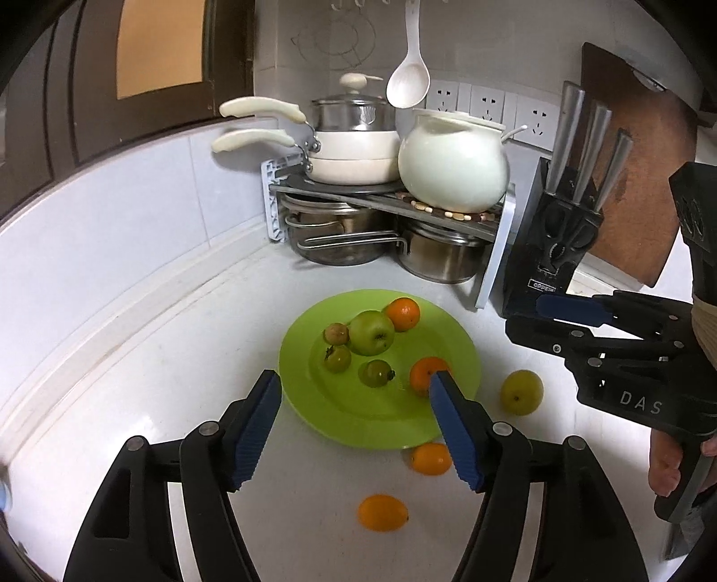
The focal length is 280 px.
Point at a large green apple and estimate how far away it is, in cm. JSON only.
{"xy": [372, 332], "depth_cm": 28.6}
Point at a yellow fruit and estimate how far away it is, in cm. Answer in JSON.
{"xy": [521, 391], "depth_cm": 23.1}
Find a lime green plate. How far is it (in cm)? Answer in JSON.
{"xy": [352, 413], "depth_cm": 25.0}
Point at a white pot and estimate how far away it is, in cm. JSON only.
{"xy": [451, 156], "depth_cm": 27.3}
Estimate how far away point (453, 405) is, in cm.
8.9
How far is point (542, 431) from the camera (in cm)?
22.8
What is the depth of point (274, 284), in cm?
42.3
